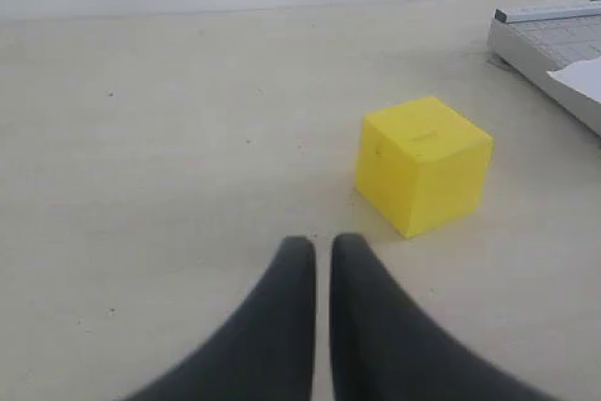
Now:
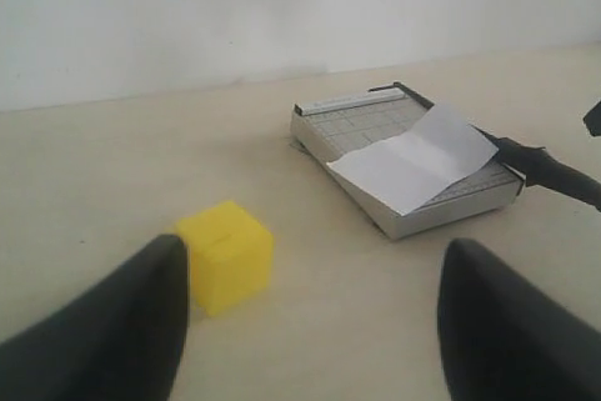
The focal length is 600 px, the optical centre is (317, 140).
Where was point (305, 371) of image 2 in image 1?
[545, 320]
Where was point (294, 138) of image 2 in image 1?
[492, 53]
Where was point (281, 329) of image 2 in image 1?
[503, 263]
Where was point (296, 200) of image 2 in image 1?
[503, 119]
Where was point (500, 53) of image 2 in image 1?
out of view
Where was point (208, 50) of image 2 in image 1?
out of view
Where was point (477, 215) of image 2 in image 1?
out of view
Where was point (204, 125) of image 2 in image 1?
[380, 37]
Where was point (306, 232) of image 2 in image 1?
[521, 155]
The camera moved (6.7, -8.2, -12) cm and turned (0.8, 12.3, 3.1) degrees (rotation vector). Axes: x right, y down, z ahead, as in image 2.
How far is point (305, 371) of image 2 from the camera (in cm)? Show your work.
In image 1: (545, 320)
Lens distortion: small
Corrected for the turn = (545, 320) rotated by (-0.8, -12.3, -3.1) degrees = (416, 310)
Parallax in x = 416 - 305 = 111 px
Pixels from centre = 416 - 317 = 99 px
Depth = (focal length * move right - pixels from centre * move ahead) / parallax = (600 * 6.7 - 99 * (-12)) / 111 = (4020 - (-1188)) / 111 = 5208 / 111 = 46.9 cm
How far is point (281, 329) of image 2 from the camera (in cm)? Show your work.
In image 1: (503, 263)
Lens distortion: small
Corrected for the turn = (503, 263) rotated by (-0.8, -12.3, -3.1) degrees = (375, 260)
Parallax in x = 375 - 281 = 94 px
Pixels from centre = 375 - 317 = 58 px
Depth = (focal length * move right - pixels from centre * move ahead) / parallax = (600 * 6.7 - 58 * (-12)) / 94 = (4020 - (-696)) / 94 = 4716 / 94 = 50.2 cm
